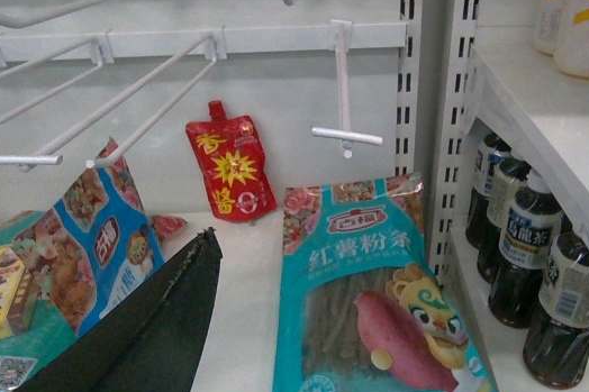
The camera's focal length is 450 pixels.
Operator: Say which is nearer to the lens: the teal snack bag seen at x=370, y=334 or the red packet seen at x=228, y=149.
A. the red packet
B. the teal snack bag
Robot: B
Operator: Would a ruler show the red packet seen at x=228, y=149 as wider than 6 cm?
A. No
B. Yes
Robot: B
